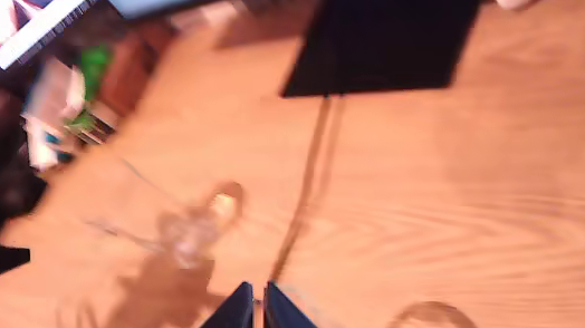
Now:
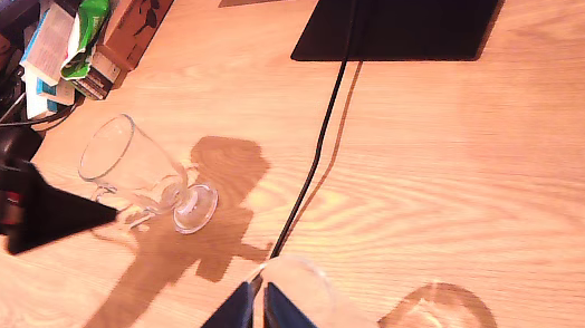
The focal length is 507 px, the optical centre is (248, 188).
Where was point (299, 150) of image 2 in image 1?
[290, 182]
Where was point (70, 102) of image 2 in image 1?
[71, 149]
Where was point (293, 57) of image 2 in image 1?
[279, 95]
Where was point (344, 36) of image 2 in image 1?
[326, 72]
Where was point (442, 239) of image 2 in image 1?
[427, 259]
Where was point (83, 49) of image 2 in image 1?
[83, 99]
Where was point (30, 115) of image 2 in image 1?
[34, 163]
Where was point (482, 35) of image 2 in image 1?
[452, 63]
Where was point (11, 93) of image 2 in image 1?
[15, 143]
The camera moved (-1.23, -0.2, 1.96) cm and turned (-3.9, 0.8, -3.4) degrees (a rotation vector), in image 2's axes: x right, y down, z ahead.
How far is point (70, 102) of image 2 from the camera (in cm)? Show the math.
Same point in image 1: (71, 149)
Lens distortion: small
Corrected for the turn = (71, 149) rotated by (3.9, -0.8, 3.4) degrees = (65, 103)
Shift in x = 65 − 70 = -5 px, too small to triangulate
Estimated depth ≈ 73.9 cm
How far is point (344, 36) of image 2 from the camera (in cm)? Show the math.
Same point in image 1: (326, 72)
Lens distortion: small
Corrected for the turn = (326, 72) rotated by (3.9, -0.8, 3.4) degrees = (328, 40)
Shift in x = 328 − 344 = -16 px
Pixels from centre = 328 − 248 = 80 px
Depth = (focal length × move right − pixels from centre × move ahead) ÷ shift = (507 × (-1.23) − 80 × 1.96) ÷ (-16) = (-623.61 − 156.8) ÷ (-16) = -780.41 ÷ (-16) = 48.8 cm
